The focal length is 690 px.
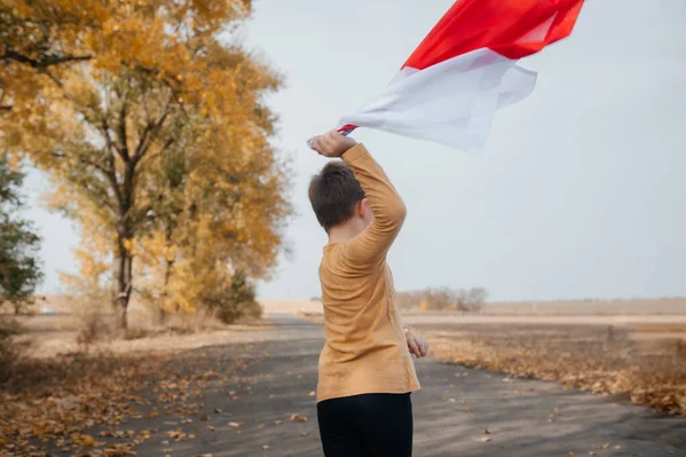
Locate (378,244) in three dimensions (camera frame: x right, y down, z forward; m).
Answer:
(0.14, 0.07, 2.80)

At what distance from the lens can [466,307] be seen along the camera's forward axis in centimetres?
7318

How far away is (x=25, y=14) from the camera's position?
411 inches

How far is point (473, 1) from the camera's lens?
4061mm

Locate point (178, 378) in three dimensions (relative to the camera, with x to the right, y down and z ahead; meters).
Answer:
(-3.42, 3.11, 14.28)

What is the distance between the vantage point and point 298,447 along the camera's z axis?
287 inches

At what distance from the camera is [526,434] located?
25.5 ft

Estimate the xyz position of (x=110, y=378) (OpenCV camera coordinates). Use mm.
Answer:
(-4572, 2950, 13530)

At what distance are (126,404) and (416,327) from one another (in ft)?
97.2

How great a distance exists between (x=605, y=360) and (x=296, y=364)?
7.25 metres

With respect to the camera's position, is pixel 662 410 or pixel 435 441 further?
pixel 662 410

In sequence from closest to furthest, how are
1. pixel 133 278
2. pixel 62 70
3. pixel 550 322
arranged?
pixel 62 70 → pixel 133 278 → pixel 550 322

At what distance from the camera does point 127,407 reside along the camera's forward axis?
1047 centimetres

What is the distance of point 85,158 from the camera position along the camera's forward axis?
25381 millimetres

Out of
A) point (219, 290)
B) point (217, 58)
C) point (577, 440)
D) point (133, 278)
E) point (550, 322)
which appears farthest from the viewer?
point (550, 322)

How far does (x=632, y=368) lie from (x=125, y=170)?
19.4 metres

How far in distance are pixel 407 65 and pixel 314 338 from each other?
25.3 metres

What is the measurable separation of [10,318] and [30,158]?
12.7 metres

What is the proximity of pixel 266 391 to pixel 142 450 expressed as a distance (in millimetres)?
4836

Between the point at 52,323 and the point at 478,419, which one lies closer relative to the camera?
the point at 478,419

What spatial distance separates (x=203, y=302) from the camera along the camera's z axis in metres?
35.0

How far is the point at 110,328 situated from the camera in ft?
81.0
